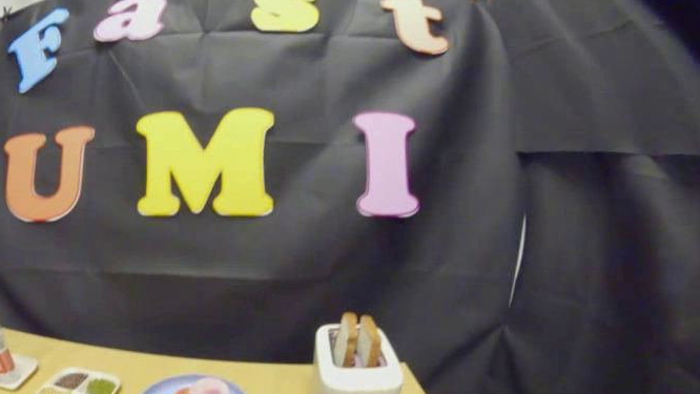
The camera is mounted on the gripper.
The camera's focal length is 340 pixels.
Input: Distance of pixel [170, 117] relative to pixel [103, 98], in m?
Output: 0.222 metres.
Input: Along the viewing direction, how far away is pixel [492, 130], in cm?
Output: 89.7 centimetres.
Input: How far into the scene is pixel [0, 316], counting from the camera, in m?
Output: 0.542 metres.
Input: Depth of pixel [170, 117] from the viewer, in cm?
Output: 75.3 centimetres.
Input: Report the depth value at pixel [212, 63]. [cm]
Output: 78.6 centimetres.
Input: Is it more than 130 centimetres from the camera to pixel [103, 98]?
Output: No.
